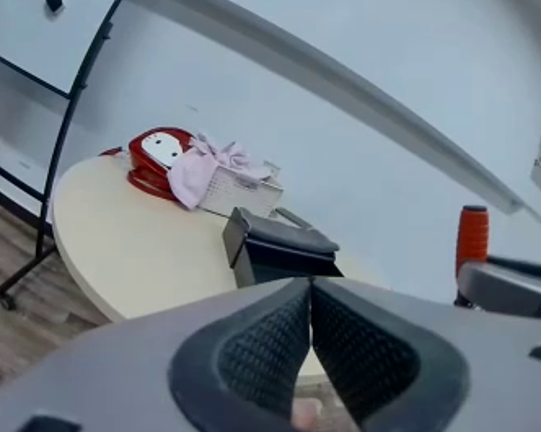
Compare the depth of the spot at column 307, row 113 and the box at pixel column 276, row 251. Which is farther?
[a] the box at pixel column 276, row 251
[b] the spot at column 307, row 113
Answer:
b
Quick one: the spot at column 504, row 292 or the spot at column 118, row 0, which is farther out from the camera?
[a] the spot at column 504, row 292
[b] the spot at column 118, row 0
Answer:
b
please estimate depth for the spot at column 233, row 111
[a] 109.1 centimeters
[b] 225.6 centimeters
Answer:
a
Give me the range from the camera to the spot at column 351, row 74.
[a] 55.1 centimeters
[b] 99.2 centimeters
Answer:
b
